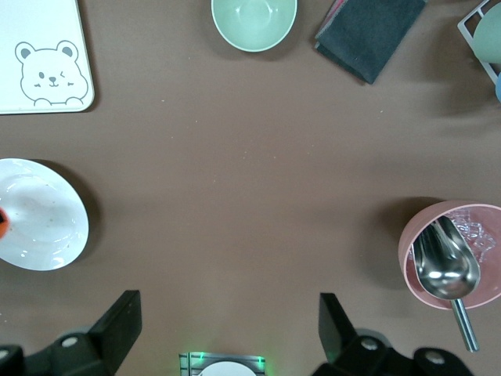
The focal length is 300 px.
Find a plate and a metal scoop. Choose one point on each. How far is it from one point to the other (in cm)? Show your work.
Plate: at (44, 216), depth ~ 58.2 cm
Metal scoop: at (449, 258), depth ~ 52.5 cm
Offset in the image plane ~ 75.2 cm
Depth offset = 58.2 - 52.5 = 5.7 cm
Straight-line distance = sqrt(offset in the image plane**2 + depth offset**2) = sqrt(75.2**2 + 5.7**2) = 75.4 cm
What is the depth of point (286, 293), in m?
0.631
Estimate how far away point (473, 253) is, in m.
0.557
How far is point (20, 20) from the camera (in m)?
0.480
